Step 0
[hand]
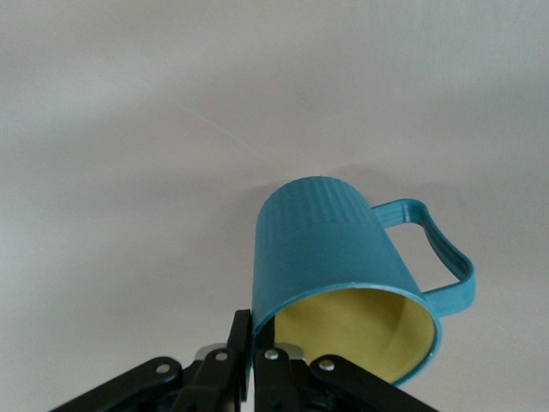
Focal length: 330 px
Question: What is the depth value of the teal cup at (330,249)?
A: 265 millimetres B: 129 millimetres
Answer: B

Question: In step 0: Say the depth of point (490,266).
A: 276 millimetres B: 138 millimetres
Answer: A

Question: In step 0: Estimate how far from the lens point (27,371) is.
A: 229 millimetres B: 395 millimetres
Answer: B

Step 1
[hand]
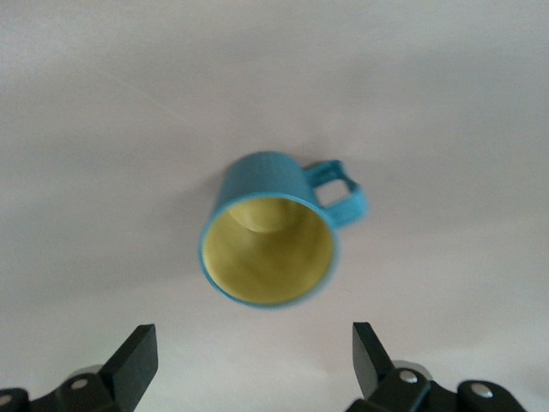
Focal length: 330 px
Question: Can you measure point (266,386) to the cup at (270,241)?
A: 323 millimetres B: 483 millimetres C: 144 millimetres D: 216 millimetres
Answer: D

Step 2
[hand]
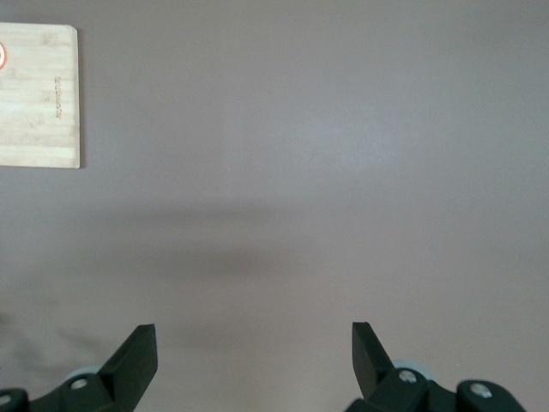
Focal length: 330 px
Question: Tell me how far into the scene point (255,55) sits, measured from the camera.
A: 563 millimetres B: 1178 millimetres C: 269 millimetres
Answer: A

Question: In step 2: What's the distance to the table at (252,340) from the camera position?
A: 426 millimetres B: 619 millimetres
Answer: B

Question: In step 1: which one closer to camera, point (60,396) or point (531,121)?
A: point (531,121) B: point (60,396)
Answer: B

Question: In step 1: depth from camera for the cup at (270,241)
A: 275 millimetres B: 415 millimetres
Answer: A

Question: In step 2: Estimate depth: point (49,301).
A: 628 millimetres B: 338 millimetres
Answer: A

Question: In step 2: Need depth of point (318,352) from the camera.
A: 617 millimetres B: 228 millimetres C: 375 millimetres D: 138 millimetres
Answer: A

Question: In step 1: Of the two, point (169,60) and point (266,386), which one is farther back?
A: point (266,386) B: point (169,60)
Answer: A

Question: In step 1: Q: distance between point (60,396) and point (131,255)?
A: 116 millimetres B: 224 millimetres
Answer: B

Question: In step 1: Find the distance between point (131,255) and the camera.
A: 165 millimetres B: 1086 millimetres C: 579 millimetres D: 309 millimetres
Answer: D

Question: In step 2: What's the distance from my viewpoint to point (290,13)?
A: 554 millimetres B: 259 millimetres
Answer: A

